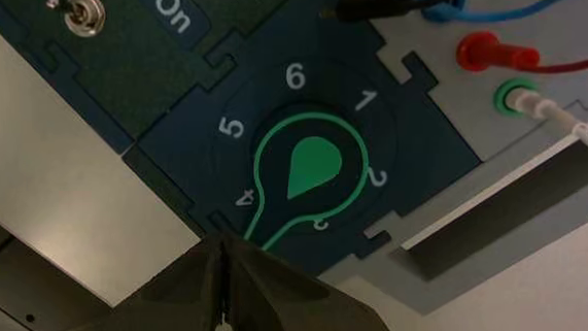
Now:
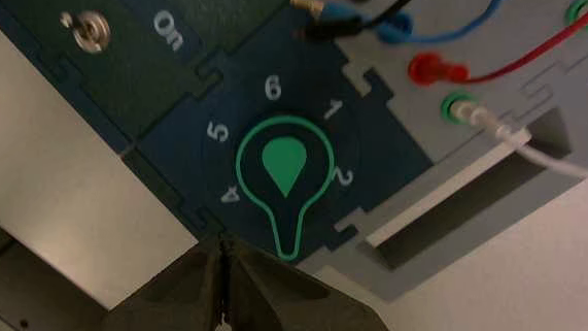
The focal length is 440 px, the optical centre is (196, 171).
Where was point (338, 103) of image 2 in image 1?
[371, 94]
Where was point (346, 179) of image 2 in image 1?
[379, 181]
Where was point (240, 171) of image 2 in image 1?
[258, 173]
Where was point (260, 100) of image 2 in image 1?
[280, 90]
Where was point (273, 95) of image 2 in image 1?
[295, 84]
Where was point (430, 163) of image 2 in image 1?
[479, 160]
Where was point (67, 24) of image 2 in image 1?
[54, 6]
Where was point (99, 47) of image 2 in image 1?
[93, 32]
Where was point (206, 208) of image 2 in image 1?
[219, 213]
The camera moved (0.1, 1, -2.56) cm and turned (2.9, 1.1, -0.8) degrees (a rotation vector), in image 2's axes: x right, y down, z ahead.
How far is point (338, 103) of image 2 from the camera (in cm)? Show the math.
Match in image 1: (371, 94)
Lens distortion: small
With the camera's turn undone = (371, 94) rotated by (-2.9, -1.1, 0.8) degrees = (361, 120)
Disparity in x = 361 - 338 = 23 px
Pixels from centre = 361 - 196 = 165 px
Depth = (focal length × move right - pixels from centre × move ahead) / disparity = (440 × 0.1 - 165 × (-2.56)) / 23 = (44 - (-422.4)) / 23 = 466.4 / 23 = 20.3 cm
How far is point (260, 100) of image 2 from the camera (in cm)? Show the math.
Match in image 1: (280, 90)
Lens distortion: small
With the camera's turn undone = (280, 90) rotated by (-2.9, -1.1, 0.8) degrees = (272, 114)
Disparity in y = 114 - 100 = 14 px
Pixels from centre = 114 - 171 = -57 px
Depth = (focal length × move down - pixels from centre × move ahead) / disparity = (440 × 1 - (-57) × (-2.56)) / 14 = (440 - 145.92) / 14 = 294.08 / 14 = 21.0 cm
